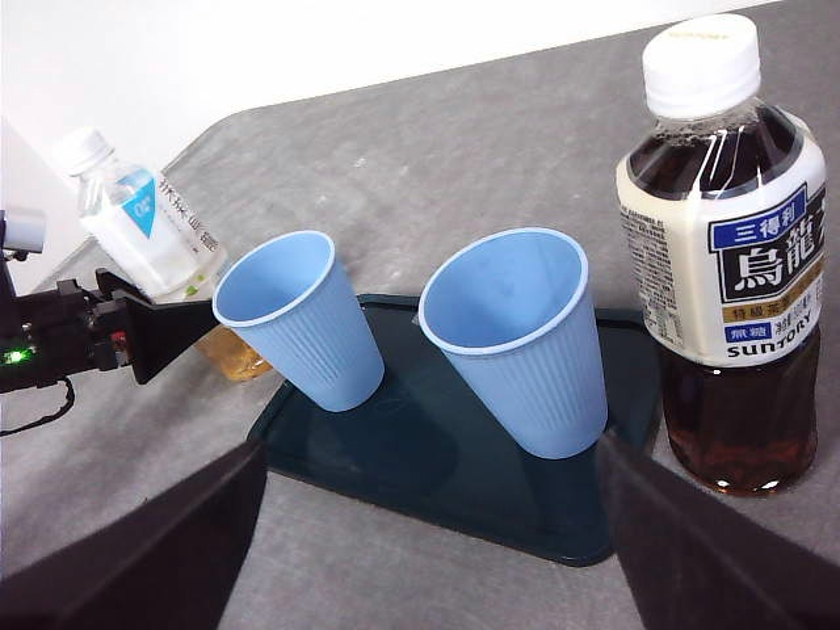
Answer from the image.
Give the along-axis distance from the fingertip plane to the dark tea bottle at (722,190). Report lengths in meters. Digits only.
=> 0.072
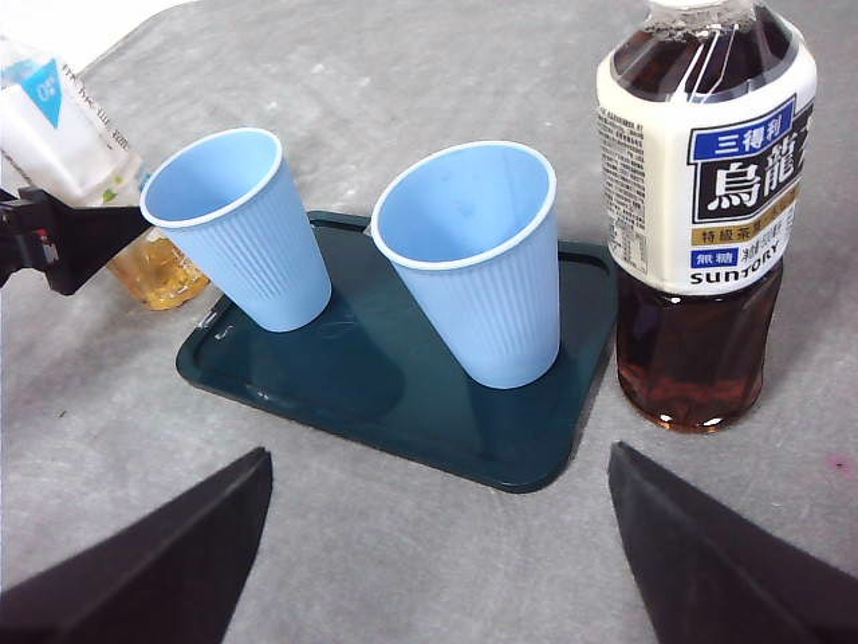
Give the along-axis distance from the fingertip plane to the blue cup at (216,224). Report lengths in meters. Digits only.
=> 0.203
